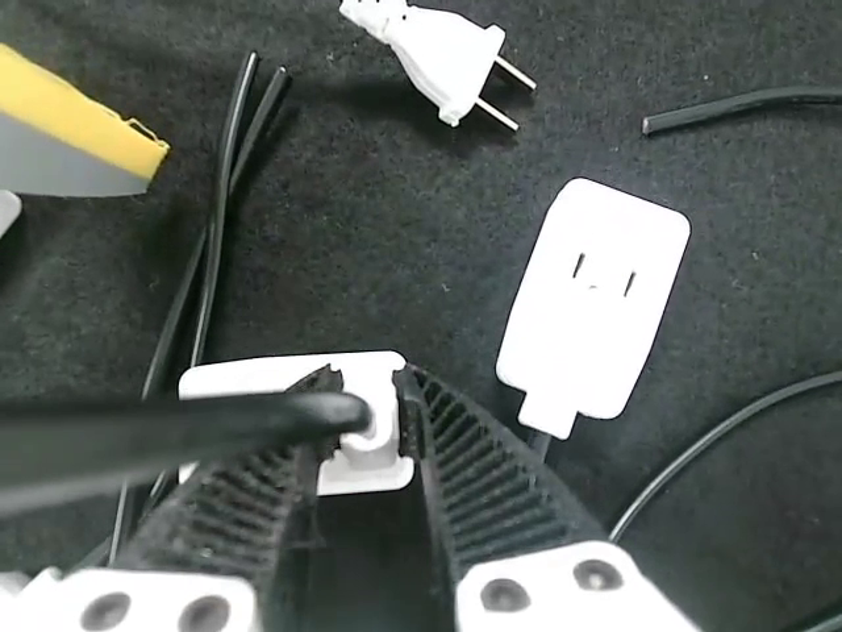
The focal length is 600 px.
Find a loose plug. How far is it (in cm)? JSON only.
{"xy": [436, 50], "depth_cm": 14.2}
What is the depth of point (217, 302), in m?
0.146
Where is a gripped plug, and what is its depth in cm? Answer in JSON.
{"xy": [371, 441], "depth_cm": 12.0}
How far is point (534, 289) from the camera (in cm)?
13.0
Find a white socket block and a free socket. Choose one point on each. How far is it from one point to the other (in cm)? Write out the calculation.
White socket block: at (238, 381), depth ≈ 12.9 cm
Free socket: at (594, 308), depth ≈ 13.0 cm
Offset in the image plane ≈ 7.8 cm
Depth offset = 13.0 − 12.9 = 0.1 cm
Straight-line distance = √(offset in the image plane² + depth offset²) = √(7.8² + 0.1²) = 7.8 cm
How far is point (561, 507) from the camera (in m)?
0.091
